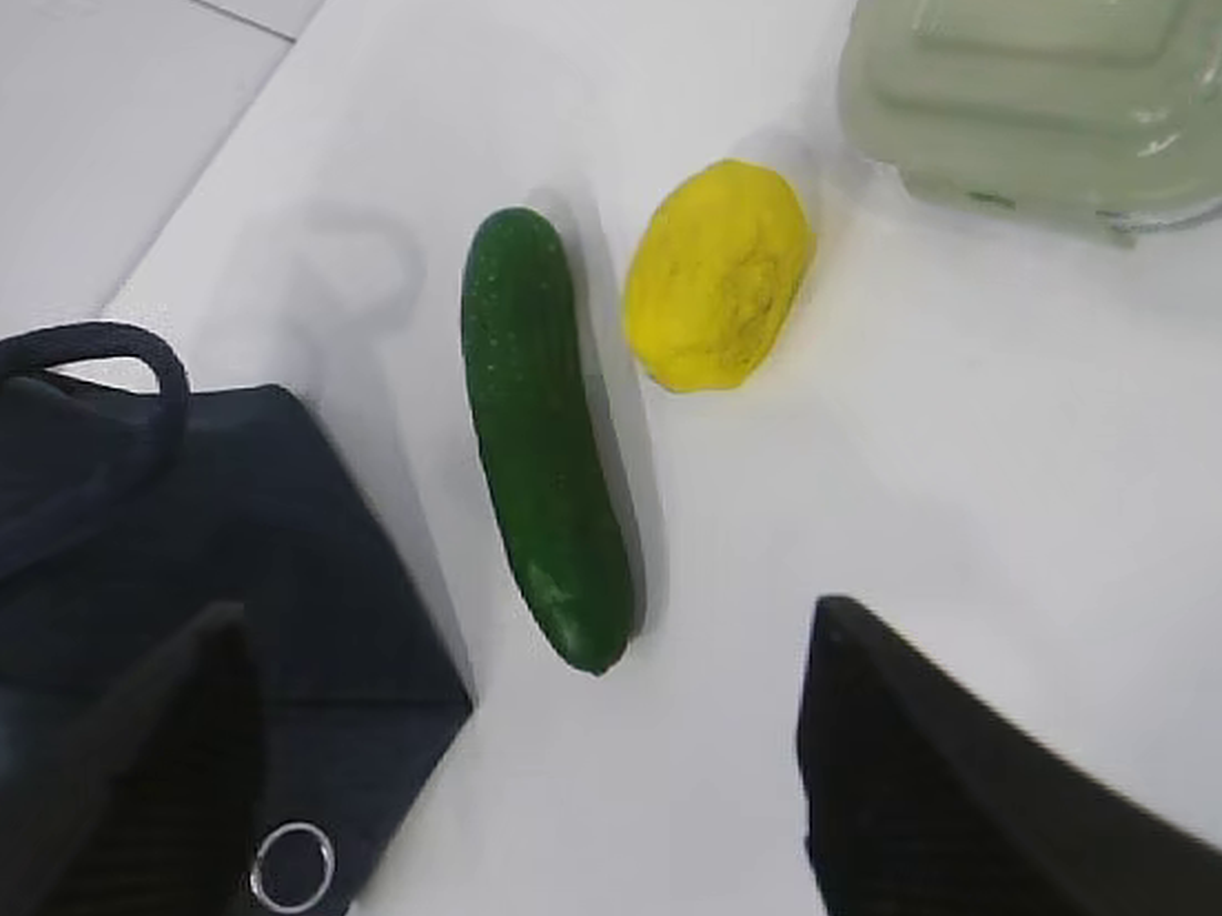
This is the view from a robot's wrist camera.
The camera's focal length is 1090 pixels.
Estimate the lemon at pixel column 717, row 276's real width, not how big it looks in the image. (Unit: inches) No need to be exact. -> Close to 2 in.
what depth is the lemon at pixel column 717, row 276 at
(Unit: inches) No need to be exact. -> Somewhere near 12 in.
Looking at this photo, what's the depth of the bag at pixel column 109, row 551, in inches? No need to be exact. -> Roughly 14 in.
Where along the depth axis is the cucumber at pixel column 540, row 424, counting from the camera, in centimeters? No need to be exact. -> It's about 36 cm away.
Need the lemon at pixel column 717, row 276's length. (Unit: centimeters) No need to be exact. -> Roughly 7 cm at its longest.
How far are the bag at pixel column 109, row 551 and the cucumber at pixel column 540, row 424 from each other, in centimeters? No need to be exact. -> Roughly 15 cm in a straight line.
